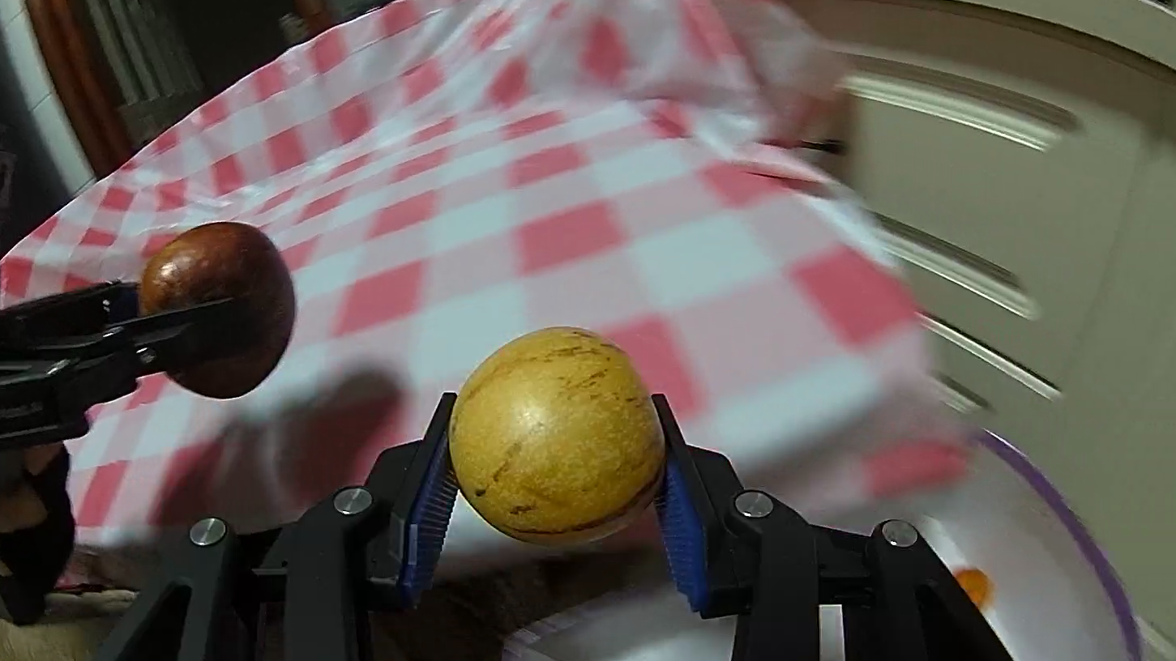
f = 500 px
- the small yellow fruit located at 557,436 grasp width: 1.6 inches
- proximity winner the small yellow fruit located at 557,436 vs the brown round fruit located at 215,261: The small yellow fruit
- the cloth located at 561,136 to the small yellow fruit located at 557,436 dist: 13.9 inches
